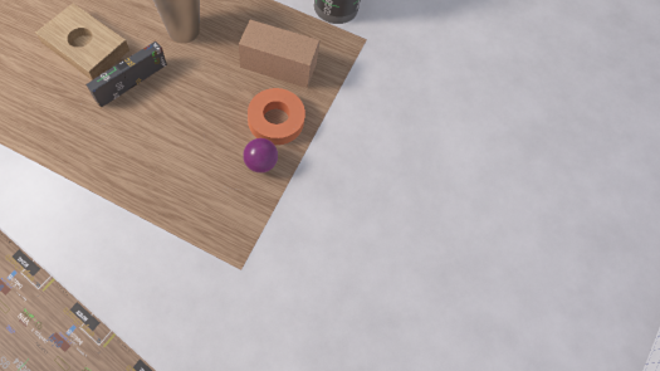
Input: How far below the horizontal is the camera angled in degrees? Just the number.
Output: 67
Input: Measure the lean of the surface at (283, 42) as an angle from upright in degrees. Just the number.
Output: 90
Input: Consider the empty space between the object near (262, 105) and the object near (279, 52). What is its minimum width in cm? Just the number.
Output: 2.3
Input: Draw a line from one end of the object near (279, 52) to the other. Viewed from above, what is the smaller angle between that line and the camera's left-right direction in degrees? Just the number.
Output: 17
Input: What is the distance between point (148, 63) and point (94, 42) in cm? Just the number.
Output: 7.8
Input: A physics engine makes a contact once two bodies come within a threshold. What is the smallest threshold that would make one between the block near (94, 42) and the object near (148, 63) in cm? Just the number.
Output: 2.5
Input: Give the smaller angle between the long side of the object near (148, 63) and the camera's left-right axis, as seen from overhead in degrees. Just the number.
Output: 44
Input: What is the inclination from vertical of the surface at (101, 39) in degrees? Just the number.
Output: 90
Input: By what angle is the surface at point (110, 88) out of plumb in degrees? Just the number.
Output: 1
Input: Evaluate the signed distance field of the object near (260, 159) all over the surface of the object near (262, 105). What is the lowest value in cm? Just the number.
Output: 0.6
